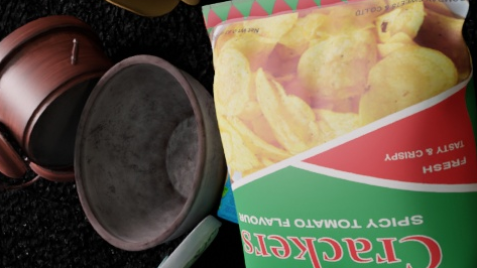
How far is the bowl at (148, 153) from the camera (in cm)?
71.0
